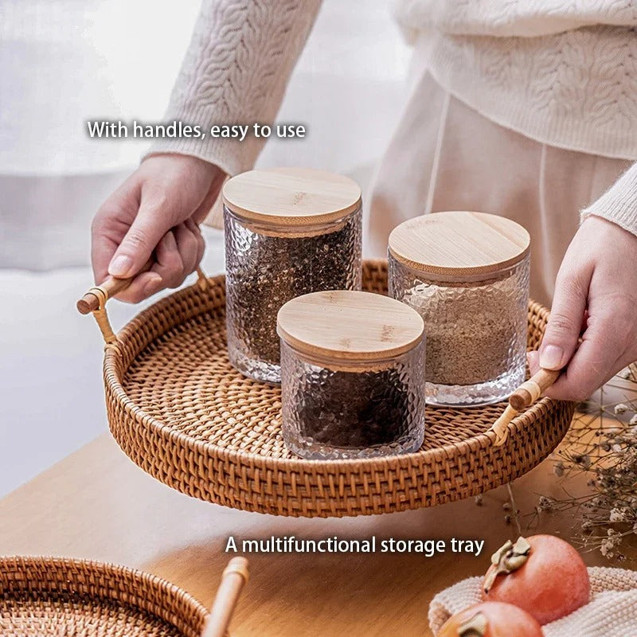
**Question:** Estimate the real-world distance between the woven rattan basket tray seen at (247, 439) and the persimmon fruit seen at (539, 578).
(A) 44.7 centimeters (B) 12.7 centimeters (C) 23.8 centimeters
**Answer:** C

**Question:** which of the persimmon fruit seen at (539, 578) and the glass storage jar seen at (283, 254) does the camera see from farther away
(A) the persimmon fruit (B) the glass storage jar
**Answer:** B

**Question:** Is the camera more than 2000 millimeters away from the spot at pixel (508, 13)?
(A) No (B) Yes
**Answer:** A

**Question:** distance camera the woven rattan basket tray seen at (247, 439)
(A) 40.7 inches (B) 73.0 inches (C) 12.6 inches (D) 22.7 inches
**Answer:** A

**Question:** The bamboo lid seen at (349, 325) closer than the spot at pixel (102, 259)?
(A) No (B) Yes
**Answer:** B

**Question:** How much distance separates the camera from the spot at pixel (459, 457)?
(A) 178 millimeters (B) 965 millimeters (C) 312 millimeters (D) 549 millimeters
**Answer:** B

